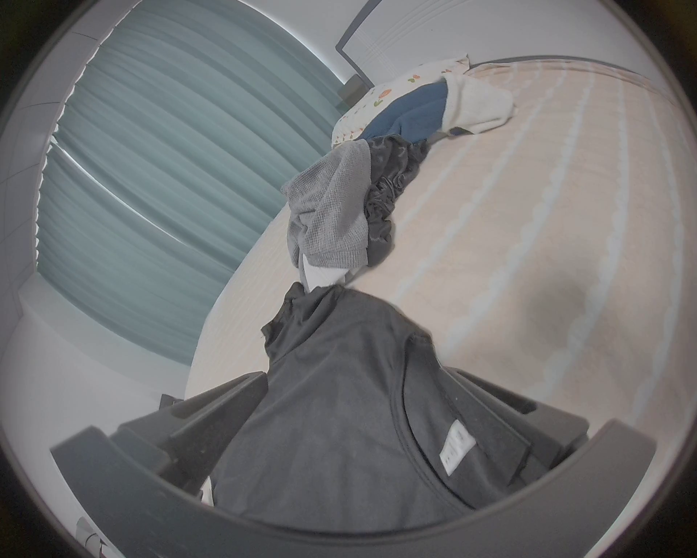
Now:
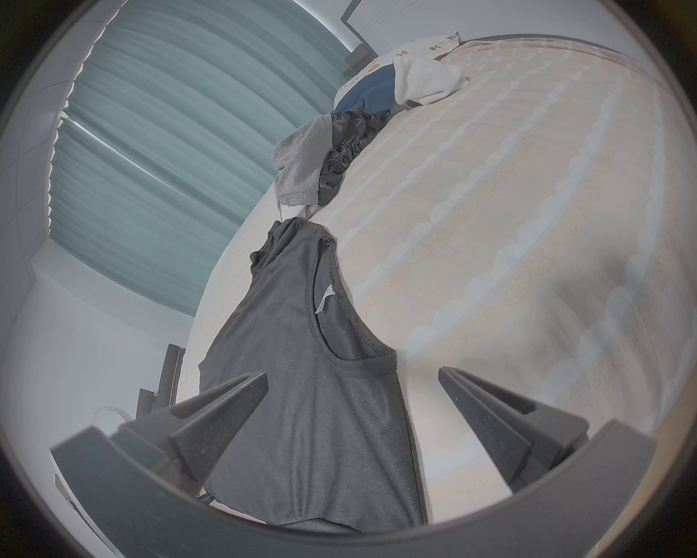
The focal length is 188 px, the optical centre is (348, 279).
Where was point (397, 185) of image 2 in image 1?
[510, 248]
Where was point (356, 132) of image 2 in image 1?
[398, 164]
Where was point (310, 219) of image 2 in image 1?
[354, 285]
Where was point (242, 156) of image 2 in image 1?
[237, 196]
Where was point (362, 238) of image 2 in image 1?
[486, 338]
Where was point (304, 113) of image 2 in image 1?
[300, 150]
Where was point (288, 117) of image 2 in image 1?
[284, 154]
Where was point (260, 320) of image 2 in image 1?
[302, 441]
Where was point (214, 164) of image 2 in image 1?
[207, 204]
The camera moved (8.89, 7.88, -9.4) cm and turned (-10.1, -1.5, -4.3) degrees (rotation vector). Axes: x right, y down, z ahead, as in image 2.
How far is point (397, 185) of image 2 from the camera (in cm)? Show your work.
Match in image 1: (510, 248)
Lens distortion: too large to triangulate
Depth ≈ 22.0 cm
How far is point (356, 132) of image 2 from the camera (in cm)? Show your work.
Match in image 1: (398, 164)
Lens distortion: too large to triangulate
Depth ≈ 33.2 cm
